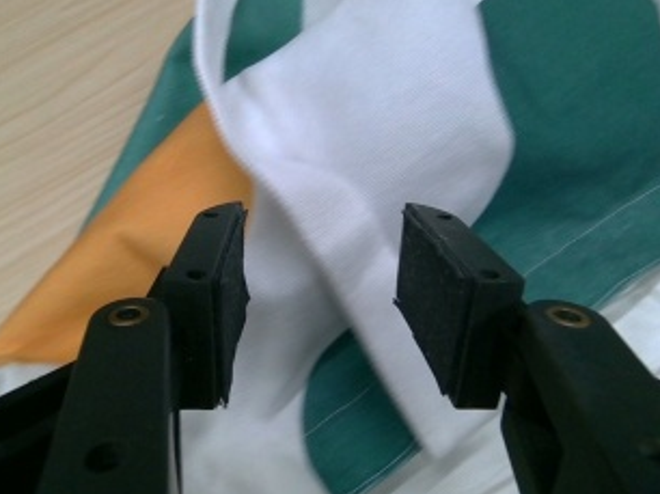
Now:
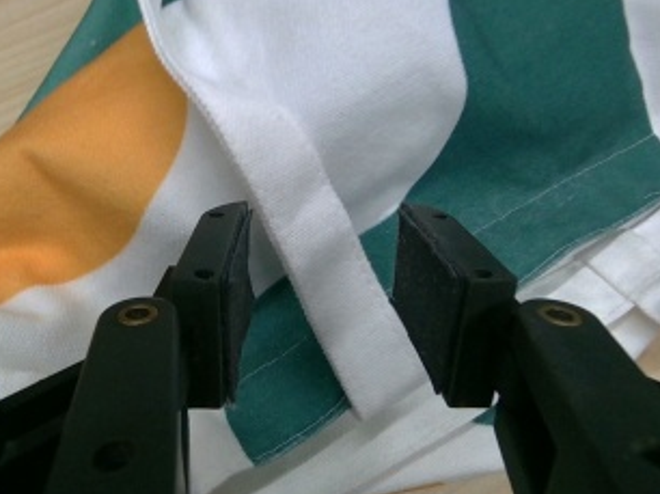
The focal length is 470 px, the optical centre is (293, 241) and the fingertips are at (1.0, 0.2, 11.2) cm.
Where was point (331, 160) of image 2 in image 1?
[388, 223]
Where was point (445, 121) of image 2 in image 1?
[494, 173]
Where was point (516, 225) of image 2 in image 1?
[573, 259]
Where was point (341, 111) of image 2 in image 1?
[395, 177]
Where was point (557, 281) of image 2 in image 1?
[619, 311]
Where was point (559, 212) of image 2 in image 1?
[617, 242]
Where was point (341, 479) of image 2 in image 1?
out of view
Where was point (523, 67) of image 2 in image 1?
[568, 110]
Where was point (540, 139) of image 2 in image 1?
[591, 173]
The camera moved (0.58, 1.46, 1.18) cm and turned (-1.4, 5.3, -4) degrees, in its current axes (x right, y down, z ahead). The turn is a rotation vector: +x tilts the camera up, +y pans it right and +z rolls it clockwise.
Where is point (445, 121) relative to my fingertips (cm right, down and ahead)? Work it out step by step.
In image 1: (494, 173)
Lens distortion: small
Without the rotation = (494, 173) rotated by (1.4, -5.3, 4) degrees = (449, 176)
Disparity in y = 176 − 121 = 55 px
Pixels from centre = 176 − 241 = -65 px
Depth = (focal length × move down − pixels from centre × move ahead) ÷ disparity = (470 × 1.46 − (-65) × 1.18) ÷ 55 = (686.2 − (-76.7)) ÷ 55 = 762.9 ÷ 55 = 13.9 cm
Right of the camera = (x − centre x) × depth ÷ focal length = (445 − 293) × 13.9 ÷ 470 = 4.5 cm
Down from the camera = (y − centre y) × depth ÷ focal length = (121 − 241) × 13.9 ÷ 470 = -3.5 cm
Offset = (right, down, depth) − fingertips = (4.5, -3.5, 13.9) − (1.0, 0.2, 11.2) = (3.5, -3.7, 2.7) cm
Between the fingers? no
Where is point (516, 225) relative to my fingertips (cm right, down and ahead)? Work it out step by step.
In image 1: (573, 259)
Lens distortion: small
Without the rotation = (573, 259) rotated by (1.4, -5.3, 4) degrees = (515, 264)
Disparity in y = 264 − 225 = 39 px
Pixels from centre = 264 − 241 = 23 px
Depth = (focal length × move down − pixels from centre × move ahead) ÷ disparity = (470 × 1.46 − 23 × 1.18) ÷ 39 = (686.2 − 27.14) ÷ 39 = 659.06 ÷ 39 = 16.9 cm
Right of the camera = (x − centre x) × depth ÷ focal length = (516 − 293) × 16.9 ÷ 470 = 8.0 cm
Down from the camera = (y − centre y) × depth ÷ focal length = (225 − 241) × 16.9 ÷ 470 = -0.6 cm
Offset = (right, down, depth) − fingertips = (8.0, -0.6, 16.9) − (1.0, 0.2, 11.2) = (7.0, -0.8, 5.7) cm
Between the fingers? no
